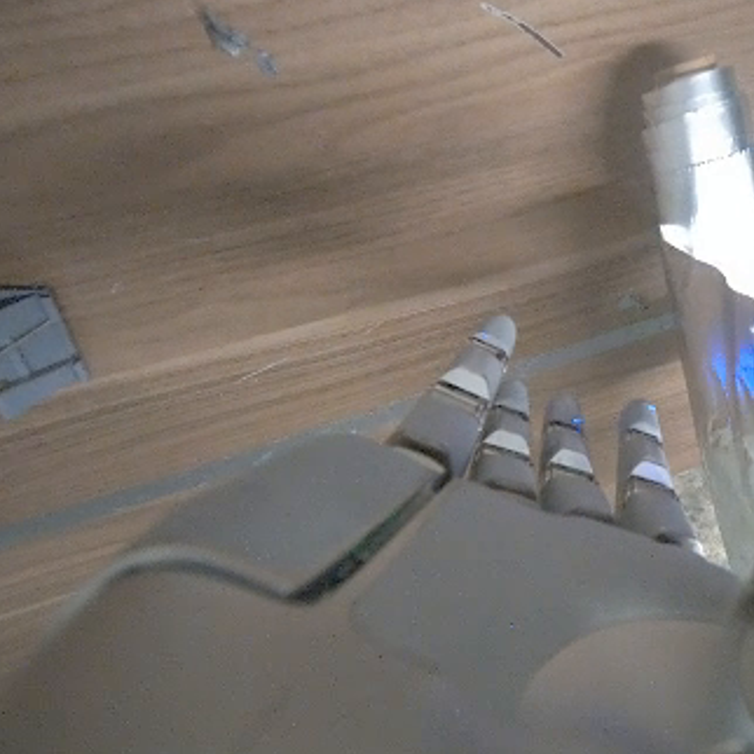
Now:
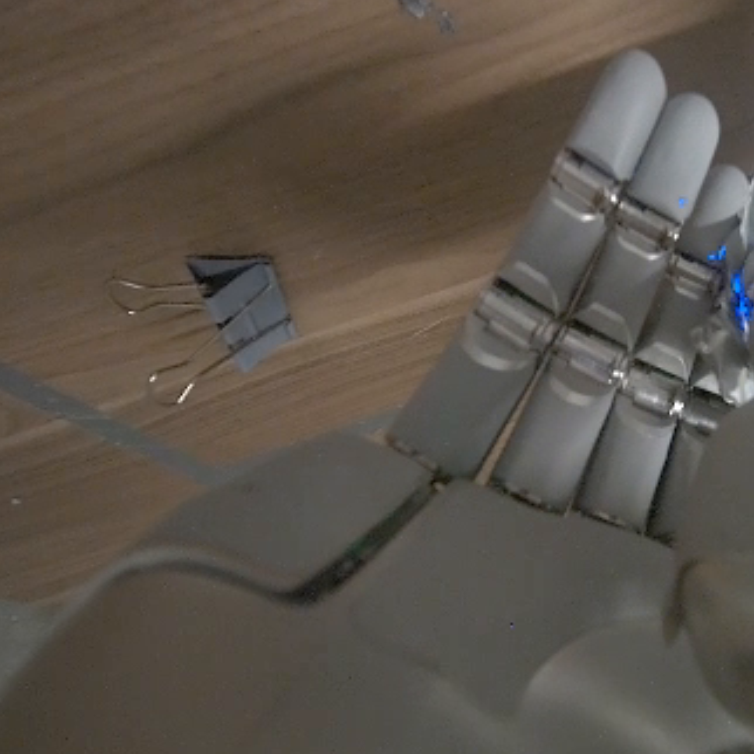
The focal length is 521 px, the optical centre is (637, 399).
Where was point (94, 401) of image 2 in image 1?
out of view
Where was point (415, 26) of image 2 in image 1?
[229, 63]
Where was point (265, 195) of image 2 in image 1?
[43, 220]
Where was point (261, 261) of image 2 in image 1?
[36, 292]
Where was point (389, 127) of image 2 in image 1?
[202, 160]
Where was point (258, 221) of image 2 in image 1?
[34, 248]
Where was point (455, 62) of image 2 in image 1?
[278, 102]
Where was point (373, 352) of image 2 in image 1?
[192, 397]
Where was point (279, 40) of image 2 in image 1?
[58, 59]
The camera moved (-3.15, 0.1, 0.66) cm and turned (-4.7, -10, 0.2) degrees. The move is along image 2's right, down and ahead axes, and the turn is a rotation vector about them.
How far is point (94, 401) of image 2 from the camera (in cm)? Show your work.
Same point in image 1: out of view, so can't triangulate
Depth by eye: about 29.0 cm
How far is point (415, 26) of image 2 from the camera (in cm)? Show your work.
Same point in image 1: (229, 63)
Lens distortion: small, but non-square pixels can throw off triangulation
Depth by eye: about 19.8 cm
